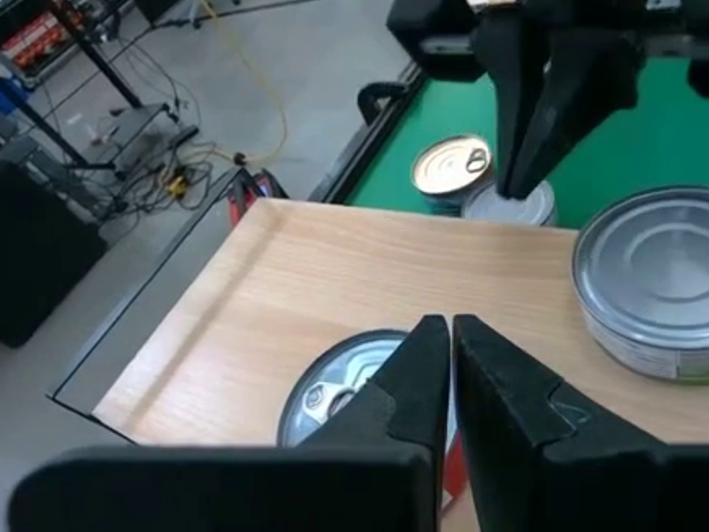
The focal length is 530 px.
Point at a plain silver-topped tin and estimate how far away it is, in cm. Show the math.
Pixel: (687, 280)
Endpoints: (687, 187), (687, 381)
Size in pixels = 381 - 187 = 194 px
Real size ≈ 8.3 cm
Distance = focal length * real size / size in pixels = 530 * 8.3 / 194 = 22.7 cm
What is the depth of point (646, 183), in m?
0.475
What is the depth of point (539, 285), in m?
0.281
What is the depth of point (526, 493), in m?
0.061
